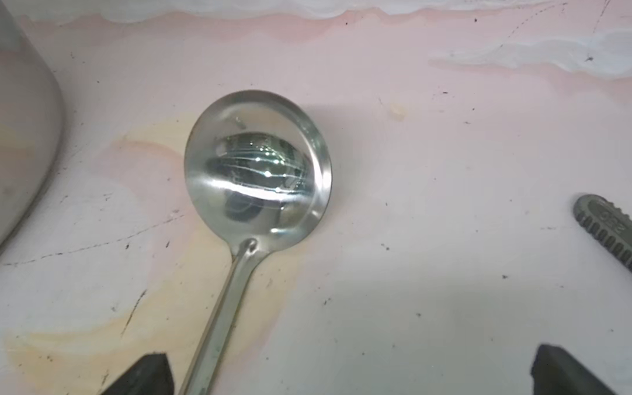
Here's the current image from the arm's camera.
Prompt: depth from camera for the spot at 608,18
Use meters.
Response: Approximately 0.274 m.

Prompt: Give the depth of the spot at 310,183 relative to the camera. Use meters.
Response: It's about 0.180 m away.

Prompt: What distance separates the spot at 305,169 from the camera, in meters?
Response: Estimated at 0.178 m.

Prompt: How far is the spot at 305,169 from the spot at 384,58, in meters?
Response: Approximately 0.136 m.

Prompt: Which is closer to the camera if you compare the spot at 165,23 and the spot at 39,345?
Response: The spot at 39,345, by the look of it.

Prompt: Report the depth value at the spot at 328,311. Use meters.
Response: Its depth is about 0.182 m.

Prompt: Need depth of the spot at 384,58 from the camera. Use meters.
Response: Roughly 0.272 m.

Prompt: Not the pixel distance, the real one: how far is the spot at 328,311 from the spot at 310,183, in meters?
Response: Roughly 0.053 m in a straight line.

